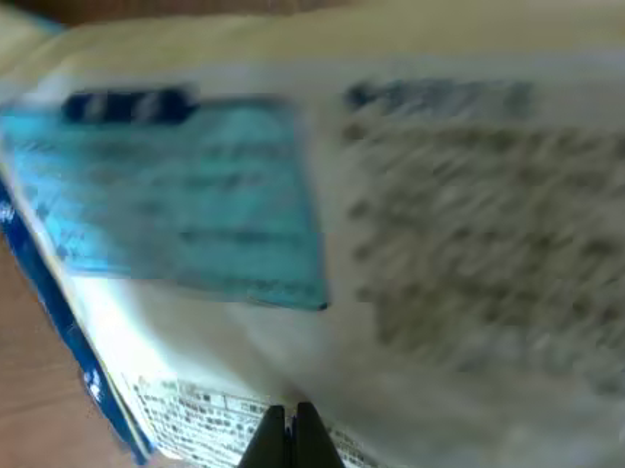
Query: What's the depth to the packet at (410, 263)? Roughly is fine.
Result: 78 mm.
Query: how much do i slide the jaws over and up or down so they're lined up on the packet at (410, 263)
Roughly is fine.
Result: Right 20 mm, then up 38 mm.
